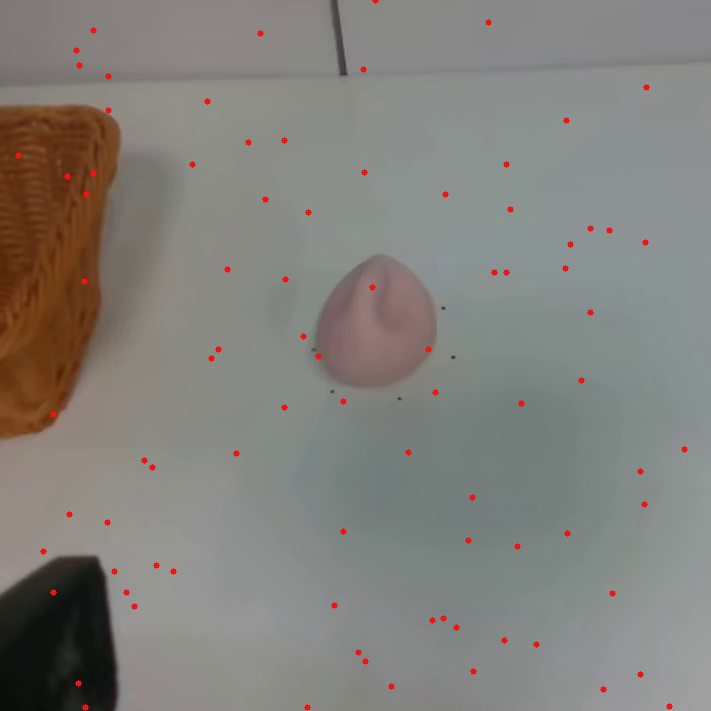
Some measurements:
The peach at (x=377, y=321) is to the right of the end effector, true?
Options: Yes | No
No
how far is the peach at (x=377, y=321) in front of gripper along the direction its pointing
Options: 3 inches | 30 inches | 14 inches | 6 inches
14 inches
